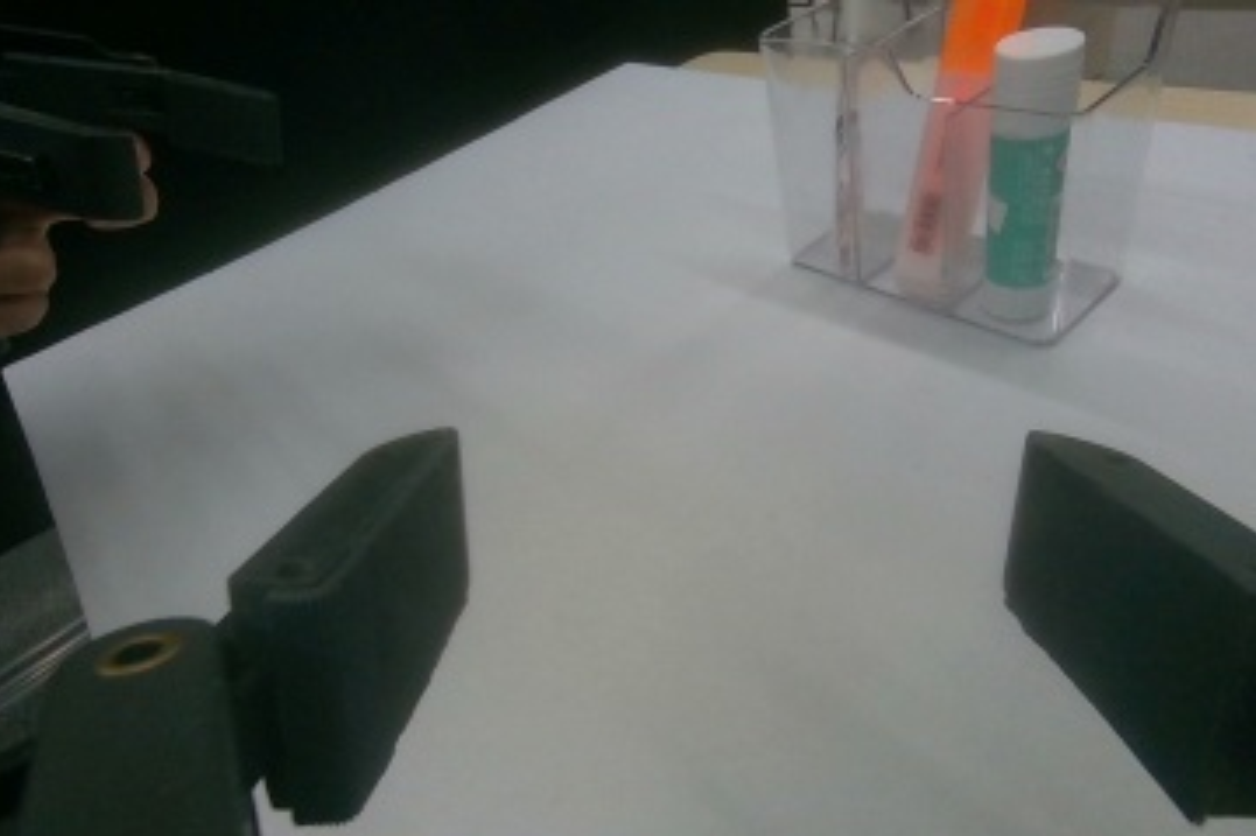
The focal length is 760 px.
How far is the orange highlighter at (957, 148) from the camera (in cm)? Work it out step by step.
Actual size ~ 2.0 cm
Endpoints: (922, 141), (981, 153)
Size in the image = sqrt((981 - 922)**2 + (153 - 141)**2) = 60 px
Distance = focal length * actual size / size in the image = 760 * 2.0 / 60 = 25.3 cm
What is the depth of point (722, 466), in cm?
26.6
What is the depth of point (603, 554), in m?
0.25
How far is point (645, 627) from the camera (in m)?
0.22
